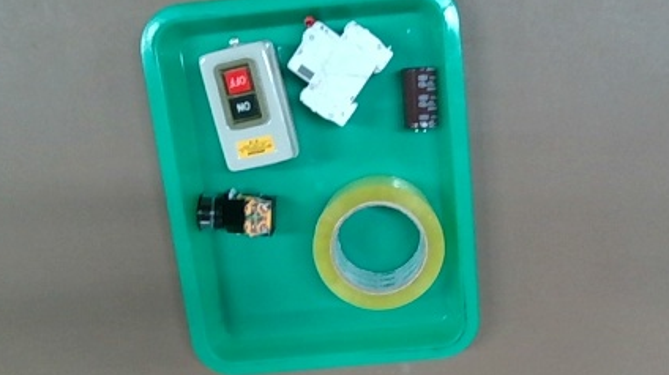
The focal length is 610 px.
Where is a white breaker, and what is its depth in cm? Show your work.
Position in the image: (336, 65)
Edges: (306, 104), (360, 27)
Size in the image = sqrt((360 - 306)^2 + (104 - 27)^2) = 94 px
Real size: about 7.6 cm
Depth = focal length * real size / size in the image = 610 * 7.6 / 94 = 49.3 cm
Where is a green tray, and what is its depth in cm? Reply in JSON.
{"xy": [264, 314], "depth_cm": 58.7}
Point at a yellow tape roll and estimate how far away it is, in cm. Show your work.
Position in the image: (379, 290)
Edges: (341, 189), (414, 300)
Size in the image = sqrt((414 - 341)^2 + (300 - 189)^2) = 133 px
Real size: about 11.5 cm
Depth = focal length * real size / size in the image = 610 * 11.5 / 133 = 52.7 cm
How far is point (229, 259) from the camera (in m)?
0.574
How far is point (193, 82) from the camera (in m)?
0.534
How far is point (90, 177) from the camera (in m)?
0.558
